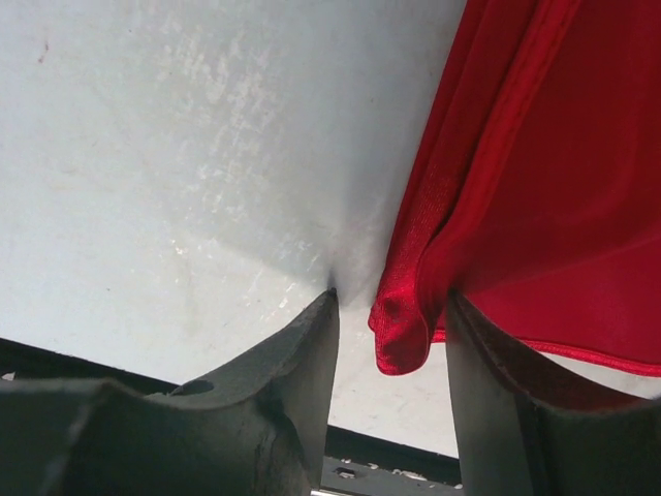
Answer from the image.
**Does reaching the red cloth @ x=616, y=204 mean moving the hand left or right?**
Right.

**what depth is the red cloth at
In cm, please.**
12.3 cm.

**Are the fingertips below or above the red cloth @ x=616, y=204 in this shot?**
Below.

